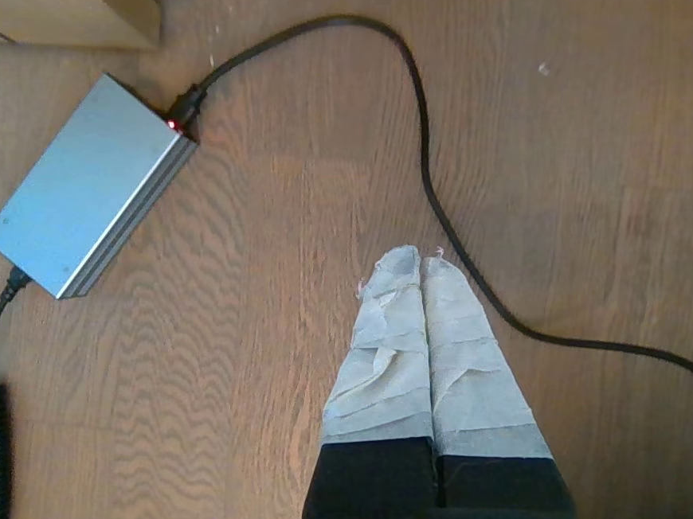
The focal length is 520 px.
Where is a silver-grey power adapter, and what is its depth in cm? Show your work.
Position in the image: (88, 186)
Edges: (27, 273), (150, 108)
Apparent size = √((150 - 27)² + (273 - 108)²) = 206 px
Real size ≈ 21.8 cm
Distance = focal length · real size / apparent size = 520 · 21.8 / 206 = 55.0 cm
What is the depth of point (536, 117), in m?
0.56
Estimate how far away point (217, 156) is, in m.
0.57
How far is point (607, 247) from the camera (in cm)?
56.5
